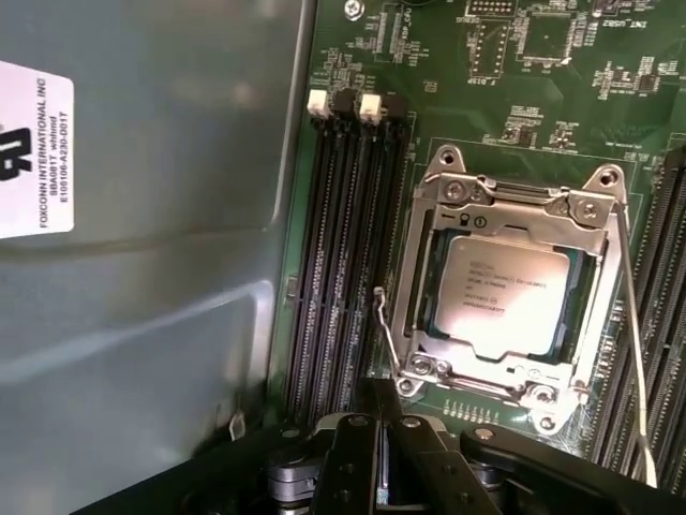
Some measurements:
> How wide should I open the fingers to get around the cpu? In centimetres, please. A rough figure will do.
4
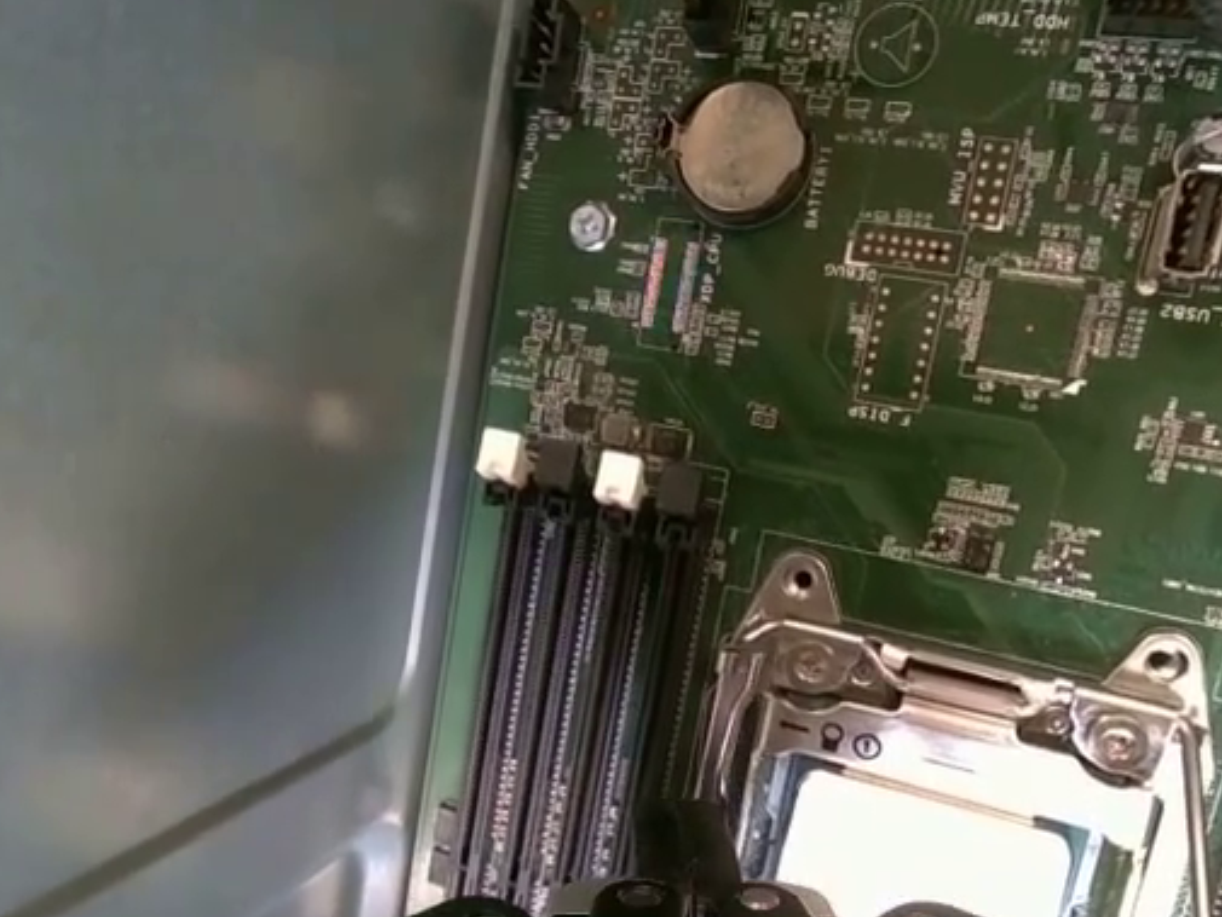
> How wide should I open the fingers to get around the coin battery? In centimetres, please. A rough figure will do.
2
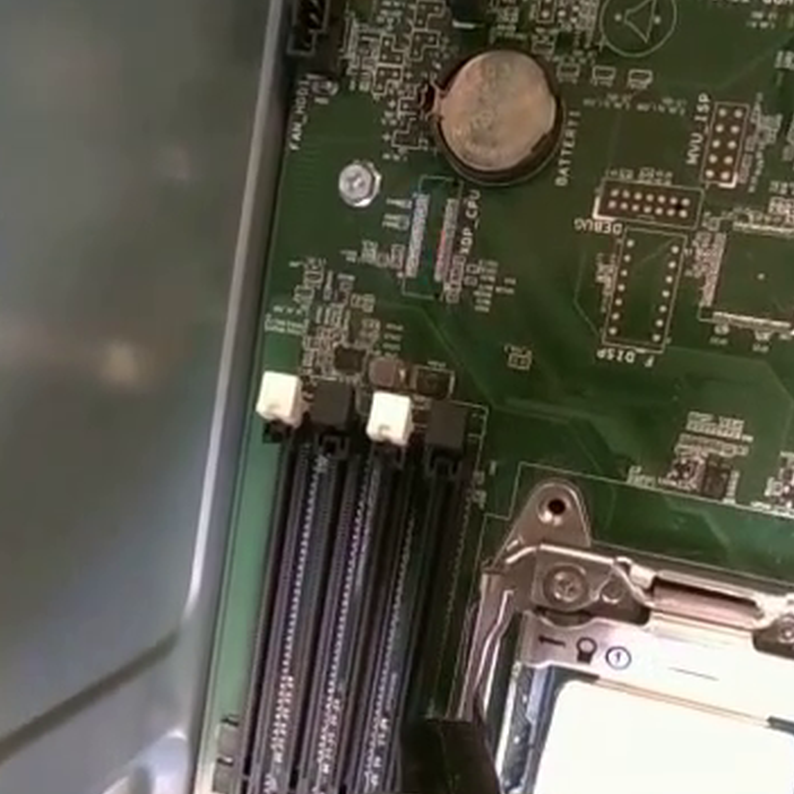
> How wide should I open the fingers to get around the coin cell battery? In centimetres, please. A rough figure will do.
2
